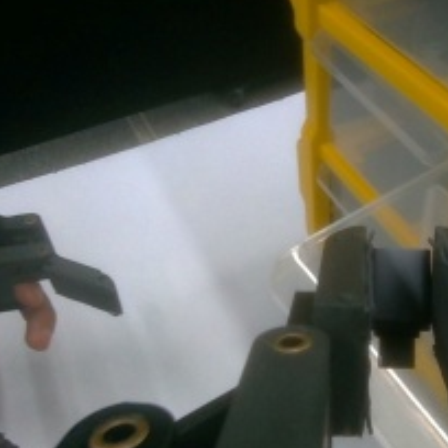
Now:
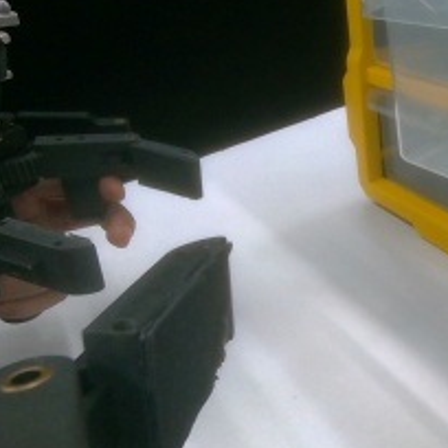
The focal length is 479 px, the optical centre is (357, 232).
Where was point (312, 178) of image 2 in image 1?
[264, 201]
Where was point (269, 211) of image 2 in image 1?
[212, 241]
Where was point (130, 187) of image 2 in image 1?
[73, 177]
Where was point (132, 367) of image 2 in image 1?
on the gripper
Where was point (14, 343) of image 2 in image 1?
out of view
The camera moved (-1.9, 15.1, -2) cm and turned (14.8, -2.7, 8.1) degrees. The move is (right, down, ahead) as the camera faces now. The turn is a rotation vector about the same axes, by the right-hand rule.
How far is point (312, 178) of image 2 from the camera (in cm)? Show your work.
Same point in image 1: (264, 201)
Lens distortion: small
Corrected for the turn = (264, 201) rotated by (-14.8, 2.7, -8.1) degrees = (291, 337)
Parallax in y = 337 - 178 = 159 px
Pixels from centre = 337 - 232 = 105 px
Depth = (focal length · move down - pixels from centre · move ahead) / parallax = (479 · 15.1 - 105 · (-2)) / 159 = (7232.9 - (-210)) / 159 = 7442.9 / 159 = 46.8 cm
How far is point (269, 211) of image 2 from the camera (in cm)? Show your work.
Same point in image 1: (212, 241)
Lens distortion: small
Corrected for the turn = (212, 241) rotated by (-14.8, 2.7, -8.1) degrees = (242, 387)
Parallax in y = 387 - 211 = 176 px
Pixels from centre = 387 - 232 = 155 px
Depth = (focal length · move down - pixels from centre · move ahead) / parallax = (479 · 15.1 - 155 · (-2)) / 176 = (7232.9 - (-310)) / 176 = 7542.9 / 176 = 42.9 cm
